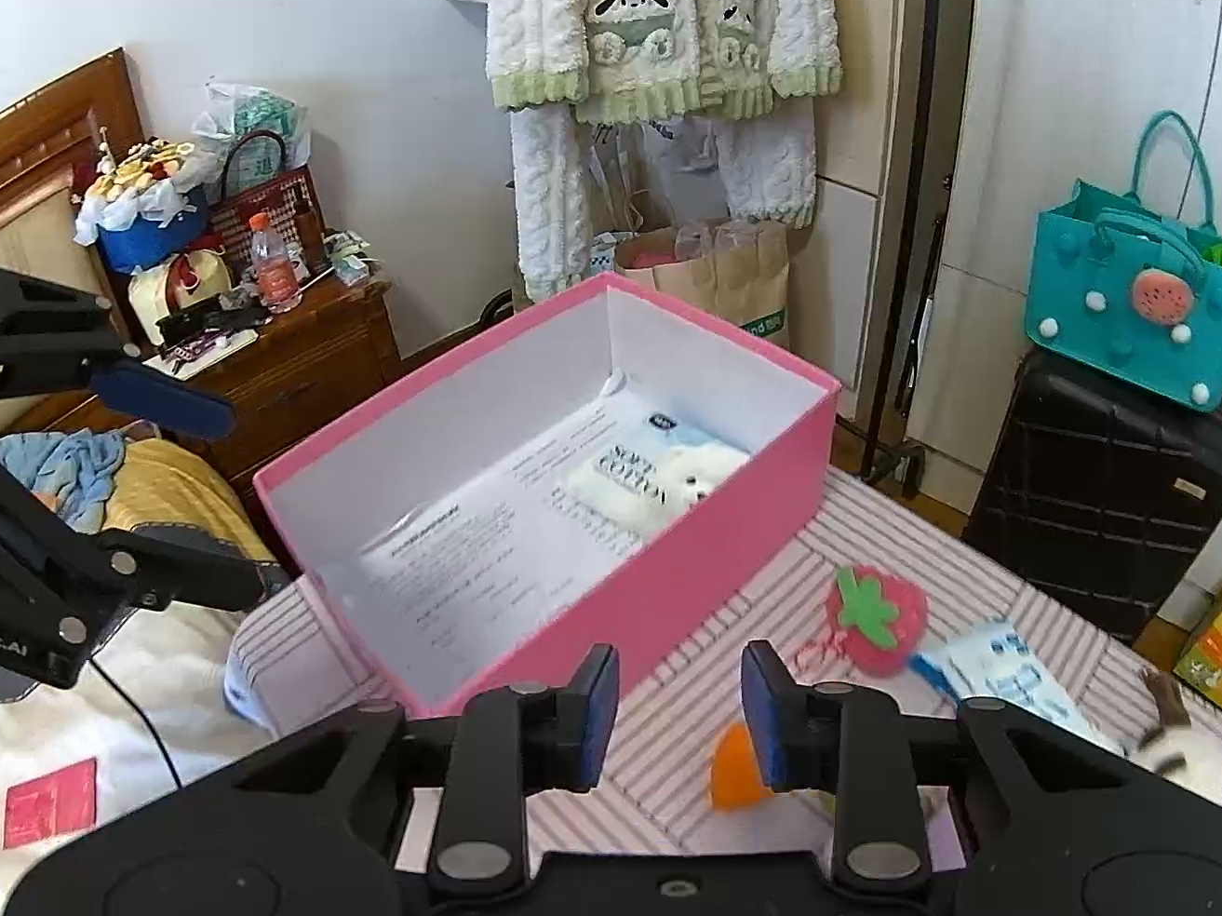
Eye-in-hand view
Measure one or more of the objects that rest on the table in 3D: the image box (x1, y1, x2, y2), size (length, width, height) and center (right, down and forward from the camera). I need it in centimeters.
- pink box: [255, 276, 839, 715], [28.0, 21.2, 9.9], [-3.1, 2.0, 39.9] cm

